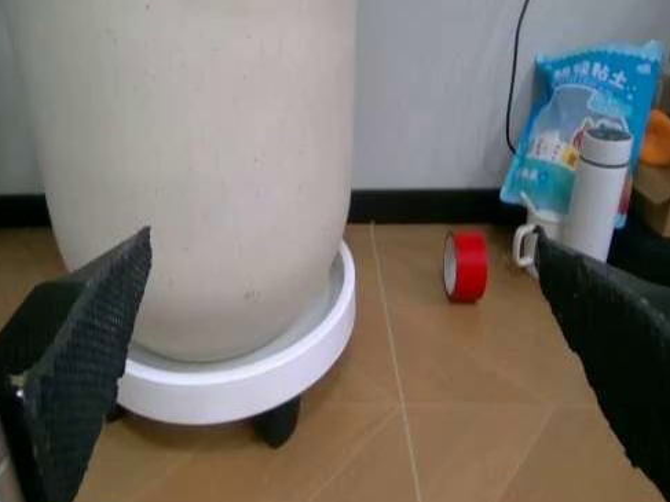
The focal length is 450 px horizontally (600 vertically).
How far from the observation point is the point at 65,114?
38.6 centimetres

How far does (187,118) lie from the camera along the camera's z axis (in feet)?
1.245

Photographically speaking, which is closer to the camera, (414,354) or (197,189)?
(197,189)

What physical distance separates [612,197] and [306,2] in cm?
54.3

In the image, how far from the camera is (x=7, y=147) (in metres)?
0.917

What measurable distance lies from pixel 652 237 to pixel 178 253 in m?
0.715

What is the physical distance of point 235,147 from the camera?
40.3 centimetres

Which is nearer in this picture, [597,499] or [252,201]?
[252,201]

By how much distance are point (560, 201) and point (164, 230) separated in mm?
670

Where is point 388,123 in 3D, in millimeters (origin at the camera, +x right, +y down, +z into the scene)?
(109, -200, 935)

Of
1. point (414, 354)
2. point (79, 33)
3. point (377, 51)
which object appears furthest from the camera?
point (377, 51)

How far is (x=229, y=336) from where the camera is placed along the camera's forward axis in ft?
1.598

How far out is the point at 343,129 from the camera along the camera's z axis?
491mm

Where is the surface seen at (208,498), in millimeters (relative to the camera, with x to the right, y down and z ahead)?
(-146, 214, 502)

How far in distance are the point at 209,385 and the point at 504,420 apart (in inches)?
15.08

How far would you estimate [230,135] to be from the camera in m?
0.397

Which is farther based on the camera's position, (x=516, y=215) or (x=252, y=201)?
(x=516, y=215)

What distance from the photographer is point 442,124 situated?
942 millimetres

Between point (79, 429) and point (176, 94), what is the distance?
32.8cm

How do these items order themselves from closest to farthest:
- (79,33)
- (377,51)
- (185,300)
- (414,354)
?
1. (79,33)
2. (185,300)
3. (414,354)
4. (377,51)

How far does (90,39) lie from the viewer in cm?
35.2

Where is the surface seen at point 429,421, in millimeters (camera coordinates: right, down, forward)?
(123, 167, 598)

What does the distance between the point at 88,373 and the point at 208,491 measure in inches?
18.78
